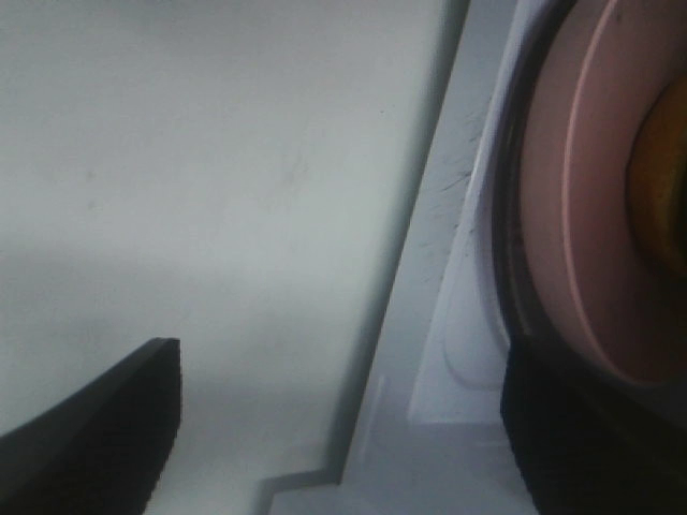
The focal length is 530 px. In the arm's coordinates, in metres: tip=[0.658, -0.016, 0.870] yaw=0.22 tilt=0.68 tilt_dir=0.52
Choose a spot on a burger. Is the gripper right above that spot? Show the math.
Burger: pixel (668, 182)
Spot straight below the gripper: (189, 290)
Error right in the image ≈ 0.204 m
Error up in the image ≈ 0.033 m
Image right, in the arm's axes = (cos(yaw), sin(yaw)) = (cos(0.22), sin(0.22)) = (0.976, 0.218)
Image up, in the arm's axes = (-sin(yaw), cos(yaw)) = (-0.218, 0.976)
Move = error right × image right + error up × image up = 0.204 × (0.976, 0.218) + 0.033 × (-0.218, 0.976) = (0.192, 0.077) m
New position = tip + move = (0.658, -0.016) + (0.192, 0.077) = (0.850, 0.061) m
Length of the move = √(0.192² + 0.077²) = 0.207 m
Lined up (within 0.02 m)? 0.207 ≥ 0.02, so no
